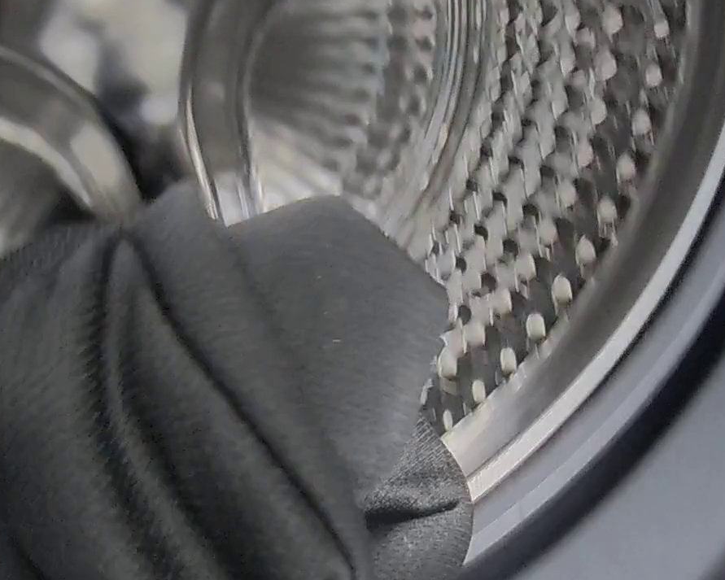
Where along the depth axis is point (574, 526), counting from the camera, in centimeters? Point (574, 526) appears at a camera distance of 10.9 centimeters.
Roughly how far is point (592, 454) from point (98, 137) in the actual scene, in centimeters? Taking depth into account, point (592, 454) and point (98, 137) are 24.8 centimeters apart.
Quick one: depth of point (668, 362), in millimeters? From where the picture was taken, point (668, 362) is about 114 millimeters away.
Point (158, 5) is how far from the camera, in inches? Seen from the camera, point (158, 5) lies at a depth of 7.0 inches.
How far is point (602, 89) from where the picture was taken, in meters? The estimated depth of point (602, 89) from the camera is 0.219 meters.
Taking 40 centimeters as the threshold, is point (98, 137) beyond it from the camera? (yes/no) no
